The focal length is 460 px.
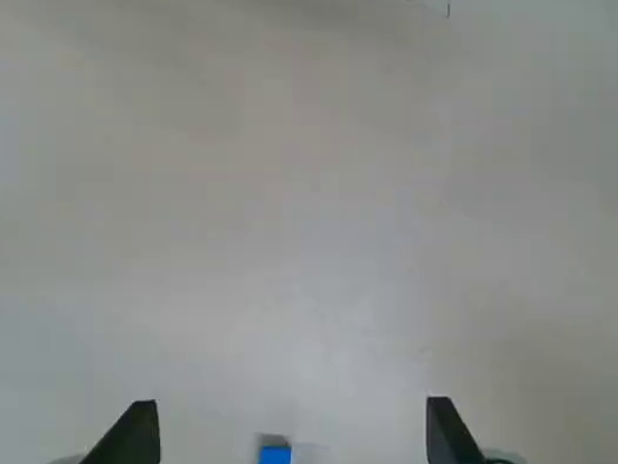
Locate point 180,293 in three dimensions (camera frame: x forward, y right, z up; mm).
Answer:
(269, -75, -36)

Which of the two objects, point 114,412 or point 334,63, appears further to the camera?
point 114,412

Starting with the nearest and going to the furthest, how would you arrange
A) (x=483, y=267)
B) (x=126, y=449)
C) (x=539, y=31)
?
(x=126, y=449)
(x=539, y=31)
(x=483, y=267)

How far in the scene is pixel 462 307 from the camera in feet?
0.869

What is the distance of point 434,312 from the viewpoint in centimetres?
26.6

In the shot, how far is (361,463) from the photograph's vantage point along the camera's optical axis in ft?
0.988

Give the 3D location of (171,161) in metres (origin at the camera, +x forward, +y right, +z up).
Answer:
(0.245, -0.073, 0.037)

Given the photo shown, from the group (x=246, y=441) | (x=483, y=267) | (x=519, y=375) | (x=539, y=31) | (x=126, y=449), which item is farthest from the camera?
(x=246, y=441)

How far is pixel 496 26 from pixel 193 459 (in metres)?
0.316

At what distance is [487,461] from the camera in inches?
3.85

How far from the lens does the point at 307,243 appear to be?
0.841ft

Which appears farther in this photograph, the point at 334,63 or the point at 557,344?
the point at 557,344

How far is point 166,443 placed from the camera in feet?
0.990

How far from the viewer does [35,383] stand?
29.1 cm

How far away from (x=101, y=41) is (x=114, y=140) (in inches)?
1.90

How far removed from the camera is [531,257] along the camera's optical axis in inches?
9.99

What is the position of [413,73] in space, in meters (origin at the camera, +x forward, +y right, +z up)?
(0.227, 0.052, 0.079)

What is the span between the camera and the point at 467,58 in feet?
0.732

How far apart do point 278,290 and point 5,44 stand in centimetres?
18.7

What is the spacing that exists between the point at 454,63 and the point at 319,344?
17.3 centimetres

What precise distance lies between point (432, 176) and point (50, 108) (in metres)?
0.203

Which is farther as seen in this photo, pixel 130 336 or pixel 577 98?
pixel 130 336

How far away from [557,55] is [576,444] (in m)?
0.244
